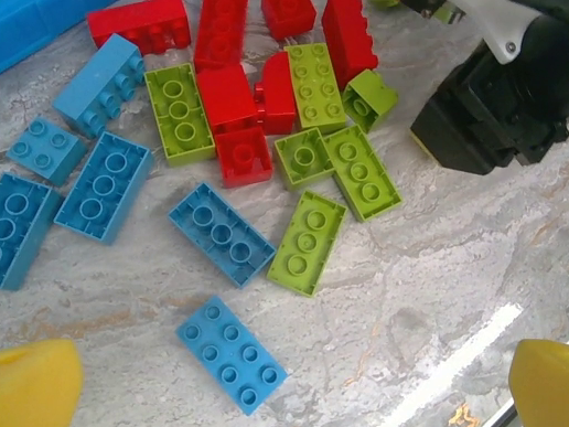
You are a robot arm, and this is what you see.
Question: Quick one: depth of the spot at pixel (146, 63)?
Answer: 30.9 centimeters.

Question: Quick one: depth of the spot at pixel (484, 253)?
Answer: 30.1 centimeters.

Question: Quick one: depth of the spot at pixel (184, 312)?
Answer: 27.1 centimeters.

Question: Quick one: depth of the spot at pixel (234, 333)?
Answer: 25.3 centimeters.

